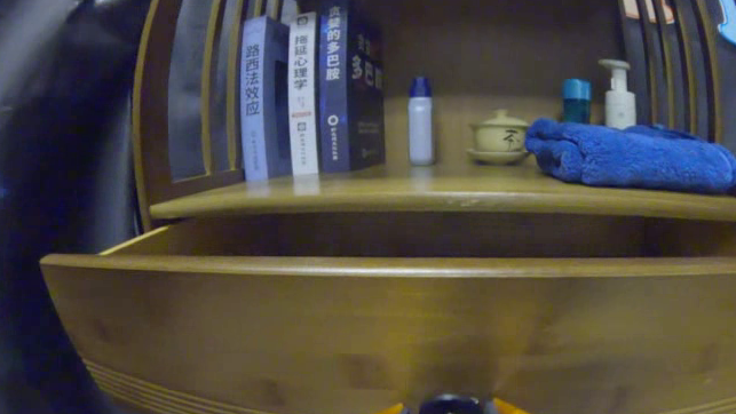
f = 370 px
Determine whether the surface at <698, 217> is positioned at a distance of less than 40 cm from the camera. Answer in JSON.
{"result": true}
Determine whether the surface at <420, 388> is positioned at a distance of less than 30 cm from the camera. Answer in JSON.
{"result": true}
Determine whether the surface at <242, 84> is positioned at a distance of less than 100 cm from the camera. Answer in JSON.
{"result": true}
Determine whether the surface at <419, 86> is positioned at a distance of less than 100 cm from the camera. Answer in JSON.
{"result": true}
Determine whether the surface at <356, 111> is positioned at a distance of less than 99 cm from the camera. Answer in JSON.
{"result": true}
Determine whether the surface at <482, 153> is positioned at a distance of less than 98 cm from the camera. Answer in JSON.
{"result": true}
